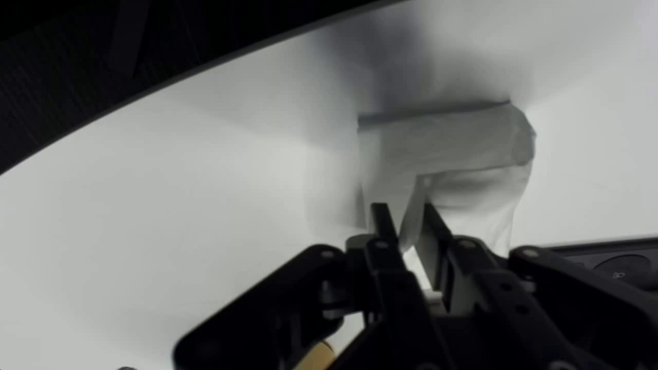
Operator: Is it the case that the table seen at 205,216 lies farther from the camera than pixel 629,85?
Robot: Yes
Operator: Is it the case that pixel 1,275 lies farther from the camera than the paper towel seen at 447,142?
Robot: Yes
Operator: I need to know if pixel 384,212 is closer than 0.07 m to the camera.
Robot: No
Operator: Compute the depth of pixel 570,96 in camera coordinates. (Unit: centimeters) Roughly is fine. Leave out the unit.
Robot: 19
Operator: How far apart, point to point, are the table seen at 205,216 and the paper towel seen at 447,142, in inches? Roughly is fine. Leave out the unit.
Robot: 6
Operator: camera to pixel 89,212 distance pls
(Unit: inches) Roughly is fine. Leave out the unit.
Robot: 9
